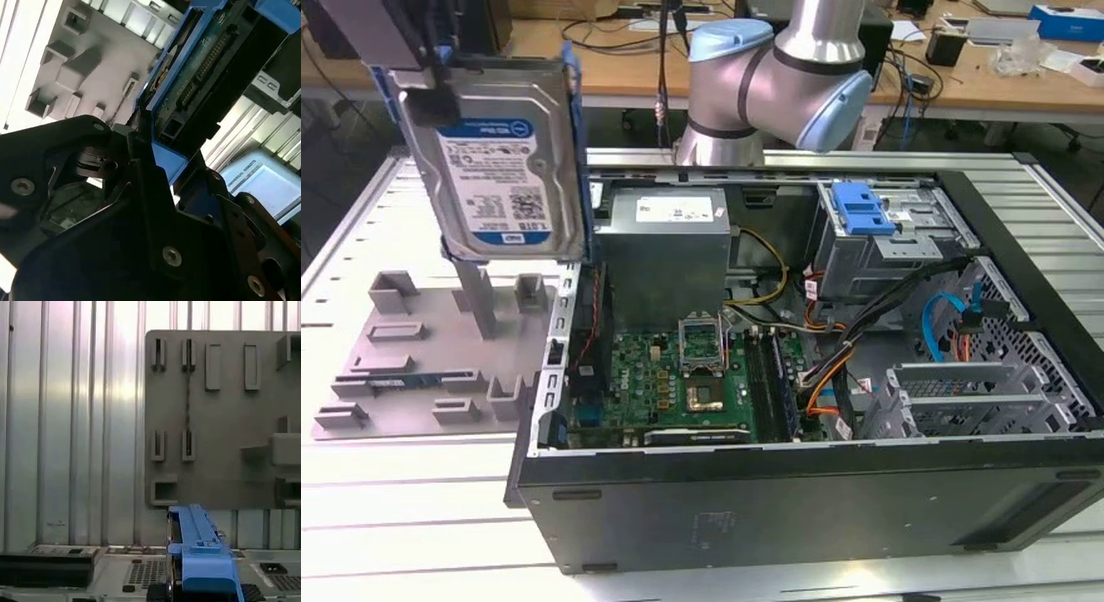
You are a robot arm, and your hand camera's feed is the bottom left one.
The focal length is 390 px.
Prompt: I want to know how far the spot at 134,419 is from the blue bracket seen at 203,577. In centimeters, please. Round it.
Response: 37 cm.

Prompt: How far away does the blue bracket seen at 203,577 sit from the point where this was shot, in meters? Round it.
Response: 0.13 m.

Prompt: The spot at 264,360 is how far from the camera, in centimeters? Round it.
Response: 46 cm.

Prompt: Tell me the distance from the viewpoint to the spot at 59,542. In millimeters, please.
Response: 483 mm.

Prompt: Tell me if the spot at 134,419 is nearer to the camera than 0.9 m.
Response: Yep.

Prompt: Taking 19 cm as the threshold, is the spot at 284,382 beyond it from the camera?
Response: Yep.

